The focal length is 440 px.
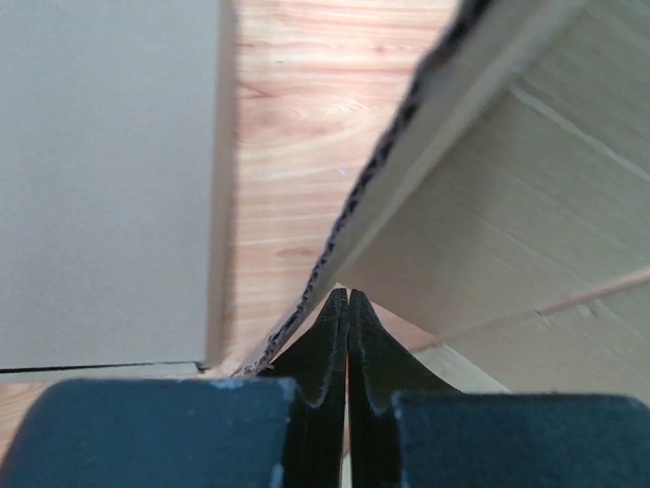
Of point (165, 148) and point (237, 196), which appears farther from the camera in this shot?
point (237, 196)

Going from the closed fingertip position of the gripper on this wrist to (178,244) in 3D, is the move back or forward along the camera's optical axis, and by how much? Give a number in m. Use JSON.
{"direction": "forward", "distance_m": 0.089}

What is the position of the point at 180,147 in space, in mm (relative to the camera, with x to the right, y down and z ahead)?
(-81, -54, 251)

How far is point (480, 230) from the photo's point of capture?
0.395ft

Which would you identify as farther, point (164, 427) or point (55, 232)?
point (55, 232)

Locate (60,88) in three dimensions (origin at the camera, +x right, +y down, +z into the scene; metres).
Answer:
(-0.145, -0.085, 0.250)

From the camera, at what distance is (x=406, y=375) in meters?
0.08

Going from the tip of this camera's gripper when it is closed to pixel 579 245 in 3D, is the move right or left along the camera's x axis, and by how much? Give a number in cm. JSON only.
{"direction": "right", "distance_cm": 5.8}

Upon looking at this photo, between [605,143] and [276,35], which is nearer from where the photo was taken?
[605,143]

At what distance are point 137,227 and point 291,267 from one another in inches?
4.15

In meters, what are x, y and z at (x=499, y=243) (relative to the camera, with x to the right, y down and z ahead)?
(0.050, 0.000, 0.122)

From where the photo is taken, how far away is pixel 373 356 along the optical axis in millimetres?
89

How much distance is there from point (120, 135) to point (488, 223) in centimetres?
21.1

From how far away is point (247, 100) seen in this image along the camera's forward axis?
33.1 cm

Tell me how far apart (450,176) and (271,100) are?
0.831 feet

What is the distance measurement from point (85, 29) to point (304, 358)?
26.1 cm

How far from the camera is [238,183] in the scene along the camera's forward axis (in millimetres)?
315

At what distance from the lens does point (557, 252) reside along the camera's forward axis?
4.52 inches

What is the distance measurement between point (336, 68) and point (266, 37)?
59mm

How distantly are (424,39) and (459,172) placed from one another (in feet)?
1.01

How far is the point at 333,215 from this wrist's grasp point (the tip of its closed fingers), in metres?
0.17

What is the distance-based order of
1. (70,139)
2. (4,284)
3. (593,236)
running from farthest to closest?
1. (70,139)
2. (4,284)
3. (593,236)

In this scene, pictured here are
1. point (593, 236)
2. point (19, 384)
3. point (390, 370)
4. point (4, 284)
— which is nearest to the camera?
point (390, 370)

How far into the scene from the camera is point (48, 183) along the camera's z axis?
0.24m

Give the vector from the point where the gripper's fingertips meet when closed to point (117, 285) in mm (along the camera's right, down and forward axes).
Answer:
(-113, 2, 80)

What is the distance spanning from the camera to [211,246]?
9.71 inches

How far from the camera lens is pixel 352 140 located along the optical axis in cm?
33.5
